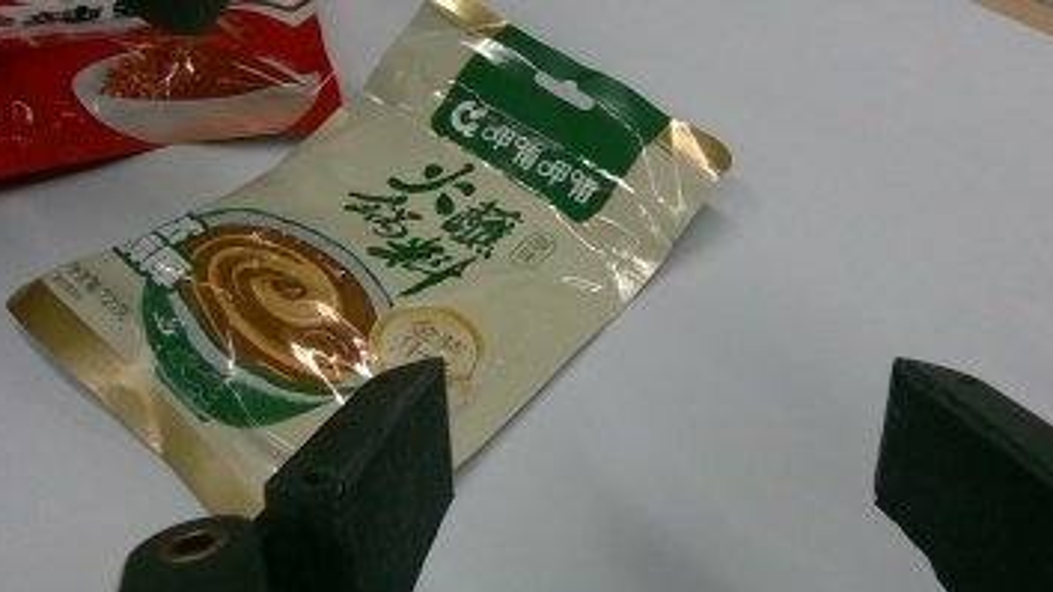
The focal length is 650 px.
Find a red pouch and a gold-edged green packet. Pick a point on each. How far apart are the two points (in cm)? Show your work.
Red pouch: pixel (102, 87), depth ~ 20.7 cm
Gold-edged green packet: pixel (456, 230), depth ~ 20.1 cm
Offset across the image ~ 12.6 cm
Depth offset = 20.7 - 20.1 = 0.6 cm
Total distance = sqrt(offset across the image**2 + depth offset**2) = sqrt(12.6**2 + 0.6**2) = 12.6 cm
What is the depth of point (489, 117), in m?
0.224
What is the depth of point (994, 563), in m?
0.077
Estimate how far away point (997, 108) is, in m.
0.283
